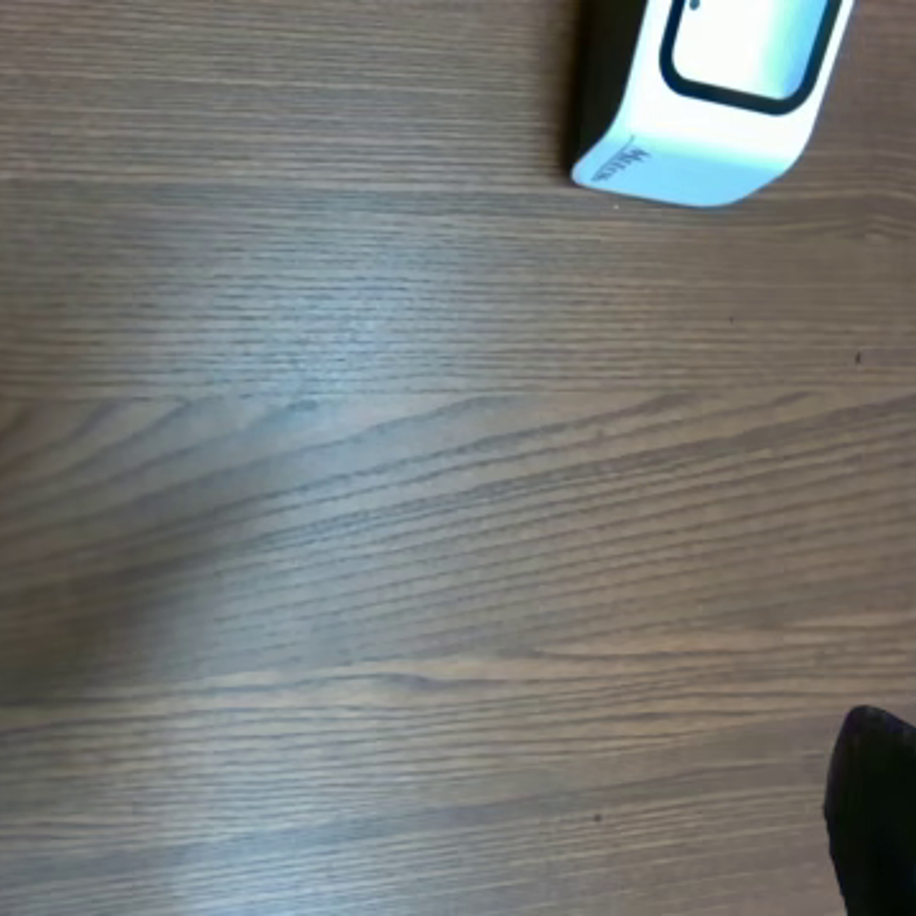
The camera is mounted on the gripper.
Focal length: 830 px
1. How far into the scene is the white rounded plastic barcode scanner, counting from the camera?
Options: 12.8 in | 8.5 in | 5.6 in
12.8 in
2. sideways and vertical correction to aim the gripper at the white rounded plastic barcode scanner?
Options: 5.1 in right, then 2.7 in up | 5.1 in left, then 2.7 in down | 5.1 in right, then 2.7 in down | 5.1 in left, then 2.7 in up
5.1 in right, then 2.7 in up
